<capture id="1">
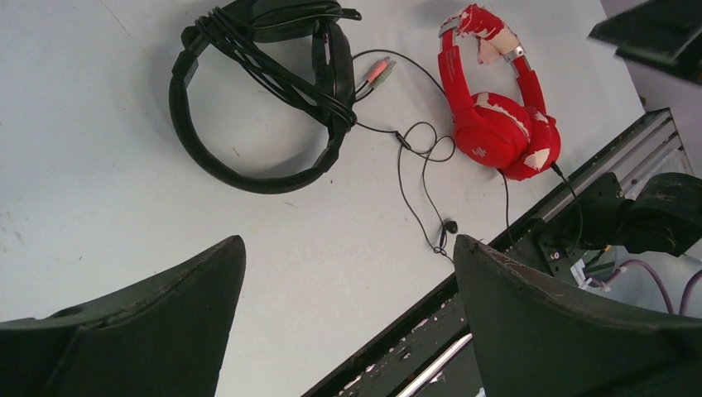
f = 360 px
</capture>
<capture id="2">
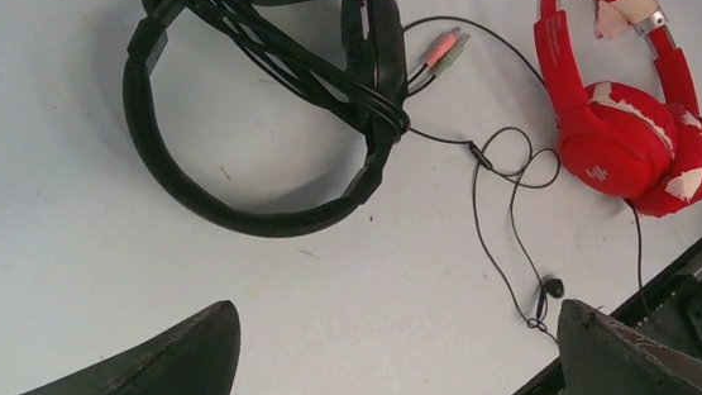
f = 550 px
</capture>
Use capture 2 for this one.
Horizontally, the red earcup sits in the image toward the right.
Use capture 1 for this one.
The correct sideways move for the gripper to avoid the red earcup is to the left.
